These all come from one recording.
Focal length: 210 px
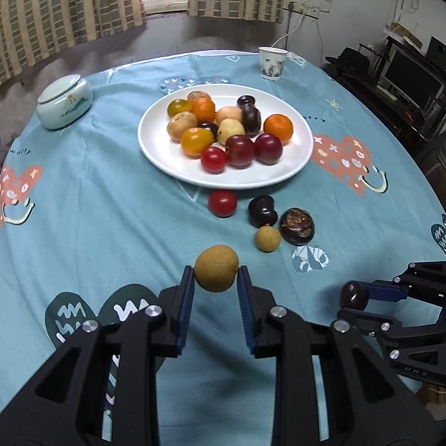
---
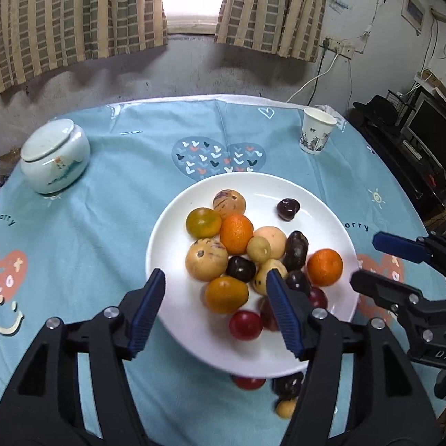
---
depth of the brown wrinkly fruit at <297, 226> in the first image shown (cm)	21.5
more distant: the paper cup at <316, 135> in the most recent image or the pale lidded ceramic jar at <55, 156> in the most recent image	paper cup
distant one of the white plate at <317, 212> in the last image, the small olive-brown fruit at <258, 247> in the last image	white plate
